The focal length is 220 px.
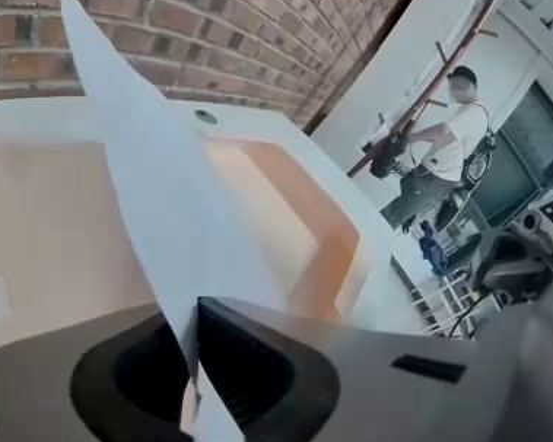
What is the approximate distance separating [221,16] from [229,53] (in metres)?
0.107

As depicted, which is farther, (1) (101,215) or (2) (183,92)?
(2) (183,92)

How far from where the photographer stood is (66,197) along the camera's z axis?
159mm

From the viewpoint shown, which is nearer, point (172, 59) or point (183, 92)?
point (172, 59)

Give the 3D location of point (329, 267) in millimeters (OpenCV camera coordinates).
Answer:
(89, 78, 387)

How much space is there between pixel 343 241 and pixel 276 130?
418mm

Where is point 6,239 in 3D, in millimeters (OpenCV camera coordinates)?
(-228, 29, 100)

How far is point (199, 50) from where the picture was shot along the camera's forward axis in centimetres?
36.9

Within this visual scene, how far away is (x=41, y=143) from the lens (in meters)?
0.157

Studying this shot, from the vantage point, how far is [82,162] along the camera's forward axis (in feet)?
0.621

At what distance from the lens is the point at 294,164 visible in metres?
0.422

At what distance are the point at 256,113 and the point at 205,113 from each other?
24.7 cm

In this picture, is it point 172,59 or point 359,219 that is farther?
point 359,219

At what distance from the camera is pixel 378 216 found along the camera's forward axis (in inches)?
30.16

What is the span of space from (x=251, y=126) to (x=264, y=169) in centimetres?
20.6

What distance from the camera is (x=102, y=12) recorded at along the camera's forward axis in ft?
0.549

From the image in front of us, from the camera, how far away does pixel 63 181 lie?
163 millimetres

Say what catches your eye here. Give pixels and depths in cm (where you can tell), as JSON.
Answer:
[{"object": "box", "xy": [312, 215], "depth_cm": 42.1}, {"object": "flat peach lid", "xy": [38, 239], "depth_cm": 12.4}, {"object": "sheet", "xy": [148, 180]}]
